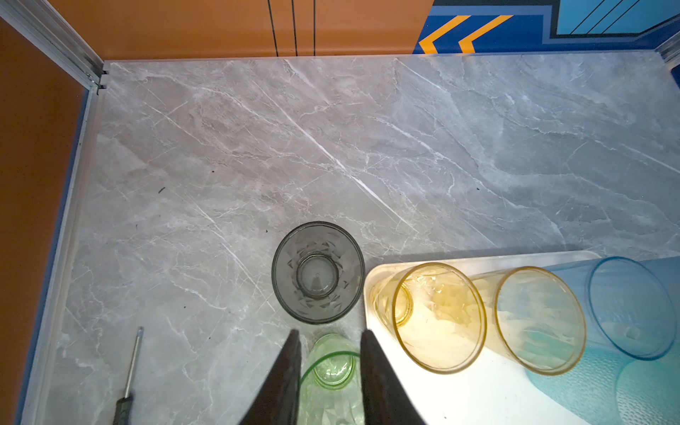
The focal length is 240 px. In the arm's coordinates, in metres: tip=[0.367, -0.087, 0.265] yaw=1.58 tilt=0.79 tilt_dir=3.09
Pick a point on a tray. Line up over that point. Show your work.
Tray: at (489, 393)
Going straight down, the gripper lands at: (320, 317)
Offset right in the picture ≈ 0.231 m
Offset up in the picture ≈ -0.099 m
Picture right, in the arm's axes = (cos(yaw), sin(yaw)) = (cos(1.58), sin(1.58)) = (-0.009, 1.000)
Picture up, in the arm's axes = (-sin(yaw), cos(yaw)) = (-1.000, -0.009)
Move = offset right * picture right + offset up * picture up = 0.231 * (-0.009, 1.000) + (-0.099) * (-1.000, -0.009) = (0.097, 0.232) m
New position = tip + move = (0.367, -0.087) + (0.097, 0.232) = (0.464, 0.145) m
Distance to move = sqrt(0.097^2 + 0.232^2) = 0.251 m
Lined up already (within 0.02 m)? 0.251 >= 0.02, so no
